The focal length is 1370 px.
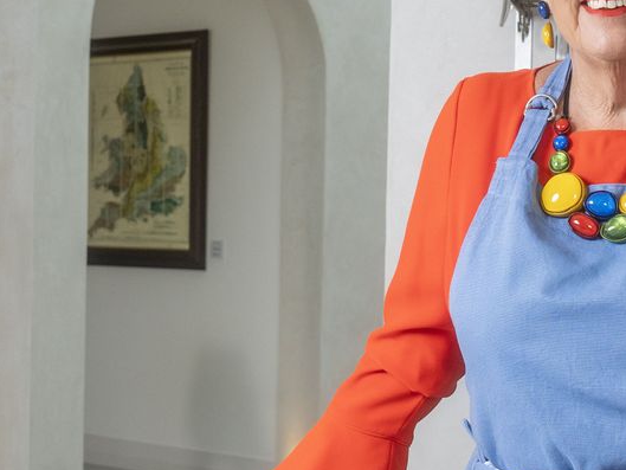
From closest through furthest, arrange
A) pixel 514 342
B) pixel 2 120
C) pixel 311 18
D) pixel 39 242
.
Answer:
1. pixel 514 342
2. pixel 2 120
3. pixel 39 242
4. pixel 311 18

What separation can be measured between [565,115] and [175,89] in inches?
234

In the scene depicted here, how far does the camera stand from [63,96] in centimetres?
538

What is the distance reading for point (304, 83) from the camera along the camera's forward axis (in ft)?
22.1

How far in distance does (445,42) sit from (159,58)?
4810 millimetres

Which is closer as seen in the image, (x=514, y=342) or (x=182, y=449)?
(x=514, y=342)

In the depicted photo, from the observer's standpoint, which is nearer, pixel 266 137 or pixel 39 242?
pixel 39 242

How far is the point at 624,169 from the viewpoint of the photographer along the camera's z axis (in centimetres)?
149

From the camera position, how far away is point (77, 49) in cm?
539

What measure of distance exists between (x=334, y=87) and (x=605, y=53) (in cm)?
527

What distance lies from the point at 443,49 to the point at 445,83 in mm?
72

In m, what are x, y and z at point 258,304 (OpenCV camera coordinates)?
(-0.27, 0.36, 7.05)

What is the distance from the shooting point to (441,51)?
282 centimetres

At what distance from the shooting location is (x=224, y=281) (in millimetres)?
7220

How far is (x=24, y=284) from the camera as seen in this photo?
161 inches

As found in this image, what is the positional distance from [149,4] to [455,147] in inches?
243

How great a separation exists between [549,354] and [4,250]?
287 centimetres

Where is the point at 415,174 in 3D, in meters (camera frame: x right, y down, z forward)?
(0.21, -0.12, 2.80)

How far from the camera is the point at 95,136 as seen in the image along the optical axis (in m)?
7.74

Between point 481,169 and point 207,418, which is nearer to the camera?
point 481,169

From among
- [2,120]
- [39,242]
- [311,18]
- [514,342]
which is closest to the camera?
[514,342]

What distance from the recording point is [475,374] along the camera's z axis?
150 cm

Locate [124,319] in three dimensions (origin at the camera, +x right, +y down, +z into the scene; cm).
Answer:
(-103, 47, 773)
